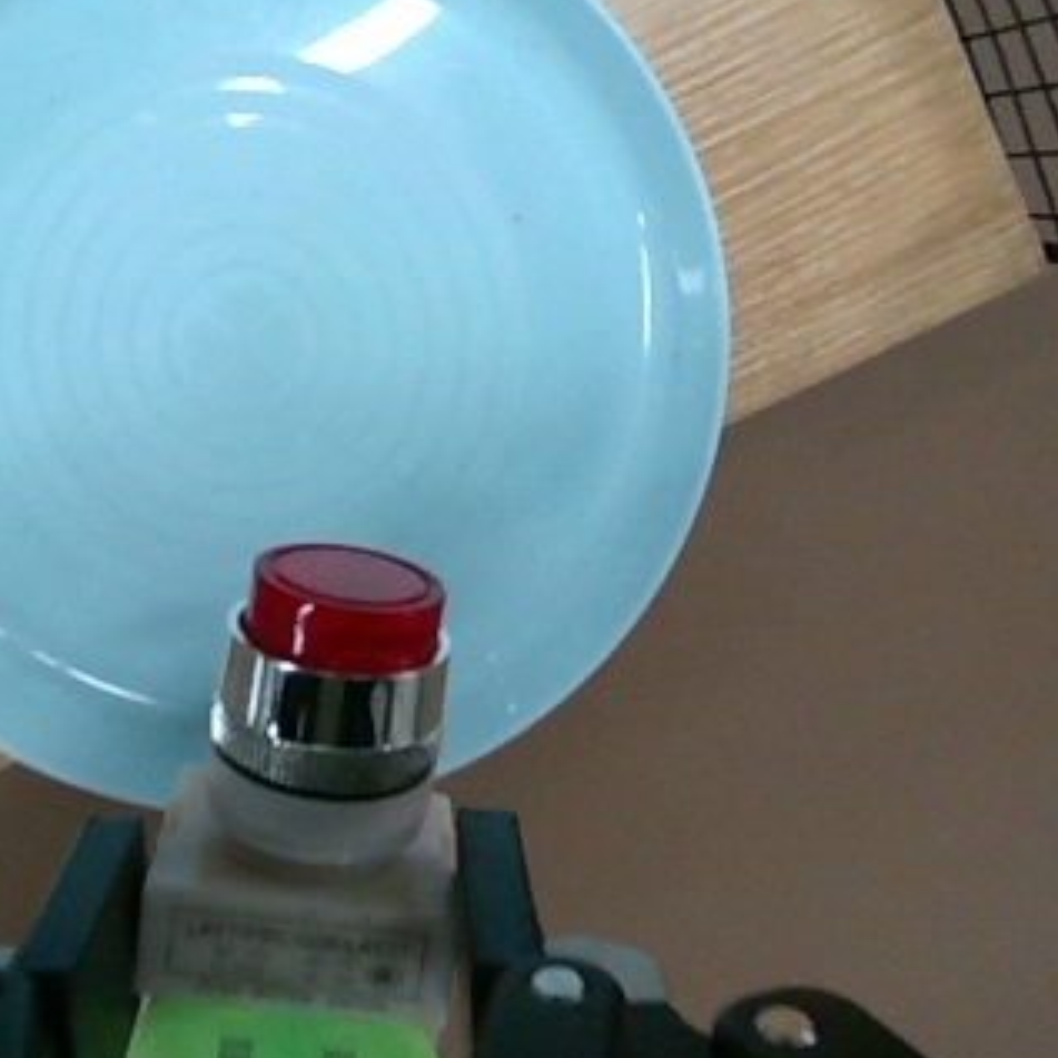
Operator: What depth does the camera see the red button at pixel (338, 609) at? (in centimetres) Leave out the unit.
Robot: 13.6
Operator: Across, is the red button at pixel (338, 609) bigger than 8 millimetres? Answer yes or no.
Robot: Yes
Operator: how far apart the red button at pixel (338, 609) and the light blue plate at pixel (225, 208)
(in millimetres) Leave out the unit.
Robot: 136
